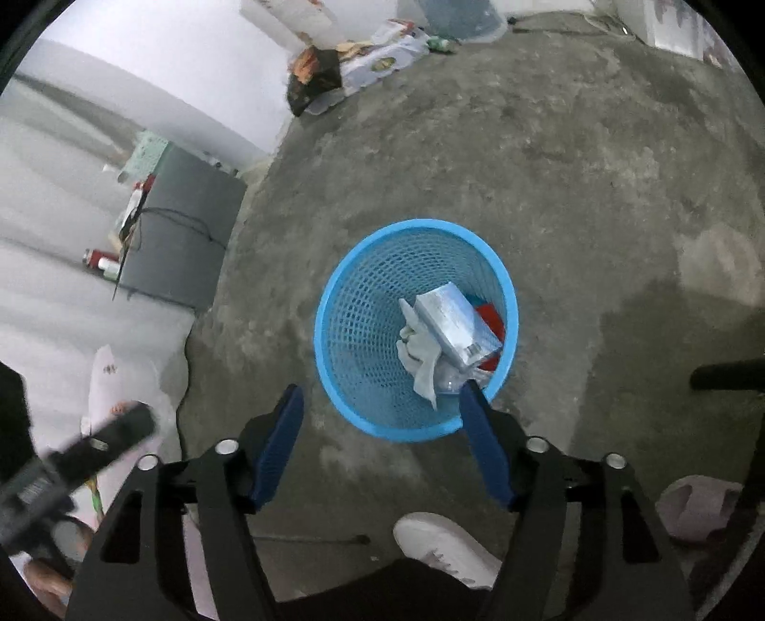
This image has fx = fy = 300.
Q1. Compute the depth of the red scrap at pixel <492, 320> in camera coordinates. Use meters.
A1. Its depth is about 0.42 meters.

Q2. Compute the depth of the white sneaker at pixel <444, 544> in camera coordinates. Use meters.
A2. Its depth is about 0.37 meters.

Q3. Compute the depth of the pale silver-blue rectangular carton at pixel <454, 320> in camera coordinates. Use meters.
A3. Its depth is about 0.41 meters.

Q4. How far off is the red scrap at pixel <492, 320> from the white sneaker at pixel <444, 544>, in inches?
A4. I'd say 15 inches.

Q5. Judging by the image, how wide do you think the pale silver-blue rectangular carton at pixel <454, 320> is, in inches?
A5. Approximately 3 inches.

